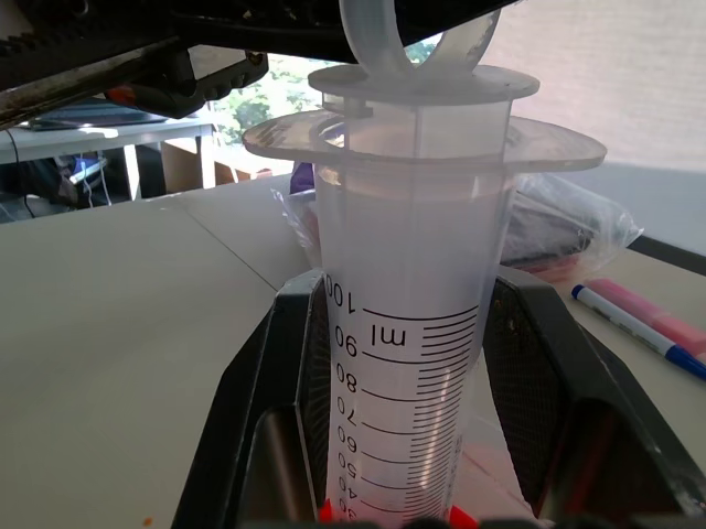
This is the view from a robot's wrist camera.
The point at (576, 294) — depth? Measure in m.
0.429m
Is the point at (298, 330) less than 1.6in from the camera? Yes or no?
No
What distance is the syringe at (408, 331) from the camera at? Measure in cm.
7.9cm
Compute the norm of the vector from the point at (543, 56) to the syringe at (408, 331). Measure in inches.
31.1in
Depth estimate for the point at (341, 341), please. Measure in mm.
87mm
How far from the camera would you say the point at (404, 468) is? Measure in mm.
94mm
